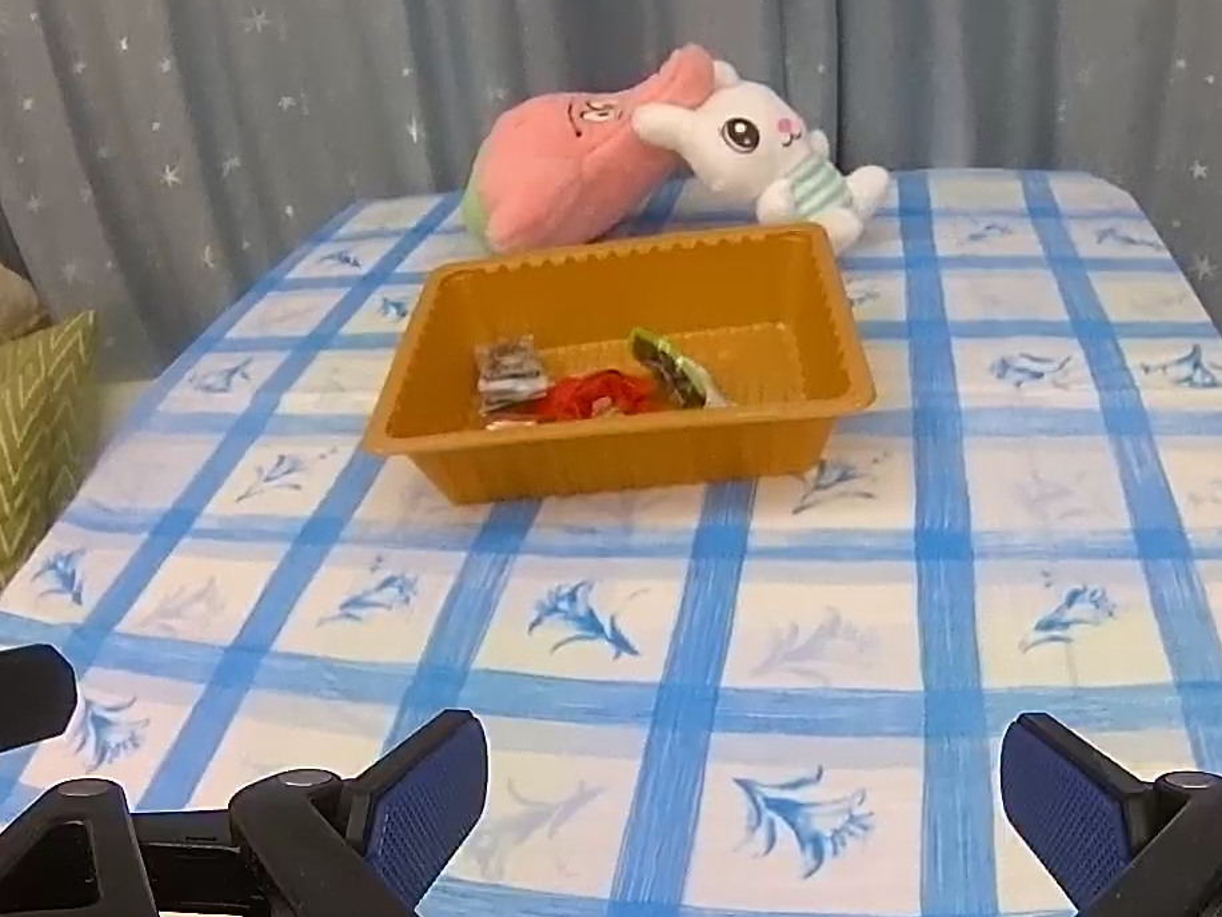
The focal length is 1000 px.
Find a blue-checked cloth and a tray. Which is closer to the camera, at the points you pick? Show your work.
Blue-checked cloth: pixel (743, 700), depth ~ 43.3 cm
Tray: pixel (750, 302), depth ~ 67.2 cm
Depths: 43.3 < 67.2
Answer: blue-checked cloth
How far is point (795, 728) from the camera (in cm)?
41.8
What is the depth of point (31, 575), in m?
0.525
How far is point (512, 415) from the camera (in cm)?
59.7
